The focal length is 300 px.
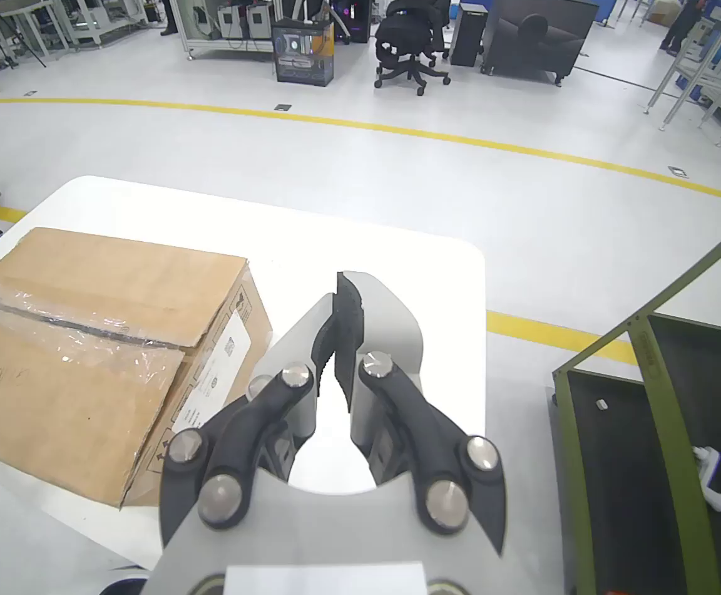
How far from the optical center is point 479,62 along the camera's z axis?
7.877 feet

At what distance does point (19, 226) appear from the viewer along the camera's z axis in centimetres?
48.1

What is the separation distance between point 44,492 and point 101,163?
6.323 feet

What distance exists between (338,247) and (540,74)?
9.663 ft

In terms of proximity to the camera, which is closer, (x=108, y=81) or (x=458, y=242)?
(x=458, y=242)

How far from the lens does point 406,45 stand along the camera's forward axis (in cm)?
188.8

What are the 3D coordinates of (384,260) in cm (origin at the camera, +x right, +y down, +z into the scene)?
(3.2, -5.5, 47.3)

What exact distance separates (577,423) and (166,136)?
7.703ft

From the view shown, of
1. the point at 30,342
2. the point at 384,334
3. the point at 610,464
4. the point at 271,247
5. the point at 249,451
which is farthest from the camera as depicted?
the point at 610,464

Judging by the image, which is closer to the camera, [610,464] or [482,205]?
[610,464]

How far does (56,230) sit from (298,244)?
295 millimetres

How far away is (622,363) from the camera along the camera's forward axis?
98.7cm

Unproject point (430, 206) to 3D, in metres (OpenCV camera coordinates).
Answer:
(0.324, -0.431, 1.458)

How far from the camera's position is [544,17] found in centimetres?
203.5

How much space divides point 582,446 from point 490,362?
1.100ft

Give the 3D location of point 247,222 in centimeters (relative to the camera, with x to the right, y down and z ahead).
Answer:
(-20.0, -12.9, 50.6)

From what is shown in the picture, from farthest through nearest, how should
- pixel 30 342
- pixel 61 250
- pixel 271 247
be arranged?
pixel 271 247, pixel 61 250, pixel 30 342

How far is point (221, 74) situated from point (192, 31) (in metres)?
0.87

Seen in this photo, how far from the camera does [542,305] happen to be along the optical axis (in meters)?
1.18

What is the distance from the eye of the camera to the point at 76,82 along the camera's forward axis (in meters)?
2.05

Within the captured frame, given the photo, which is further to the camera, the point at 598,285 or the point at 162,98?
the point at 162,98

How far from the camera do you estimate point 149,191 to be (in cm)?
53.8

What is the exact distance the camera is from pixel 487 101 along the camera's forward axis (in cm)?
203.6
